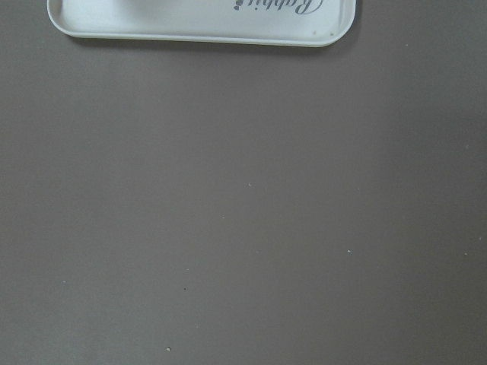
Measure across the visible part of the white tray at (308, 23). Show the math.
Physical size ≈ 32.5 cm
Edges: (53, 23), (351, 23)
Size in pixels = 351 − 53 = 298 px
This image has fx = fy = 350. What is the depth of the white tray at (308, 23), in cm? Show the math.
Depth = focal length × physical size / size in pixels = 350 × 32.5 / 298 = 38.2 cm
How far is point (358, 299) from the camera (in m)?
0.346
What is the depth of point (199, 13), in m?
0.382
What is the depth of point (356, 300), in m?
0.347
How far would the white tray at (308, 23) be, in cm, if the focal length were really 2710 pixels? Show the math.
Depth = focal length × physical size / size in pixels = 2710 × 32.5 / 298 = 295.6 cm
